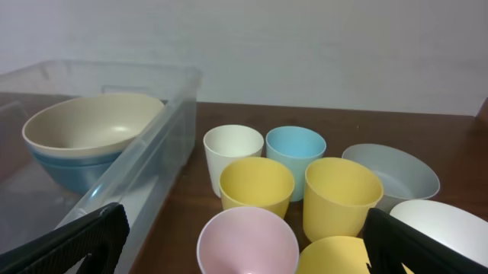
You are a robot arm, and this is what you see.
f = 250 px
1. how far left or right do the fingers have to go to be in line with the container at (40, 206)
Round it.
Estimate: 26 cm to the left.
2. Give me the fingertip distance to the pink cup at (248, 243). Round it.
I estimate 15 cm.
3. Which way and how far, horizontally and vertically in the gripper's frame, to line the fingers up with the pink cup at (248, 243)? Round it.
You'd move 1 cm to the right and 12 cm down.
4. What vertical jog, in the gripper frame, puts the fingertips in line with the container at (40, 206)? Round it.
You'd move 14 cm down.
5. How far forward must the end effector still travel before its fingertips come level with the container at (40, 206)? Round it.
18 cm more.
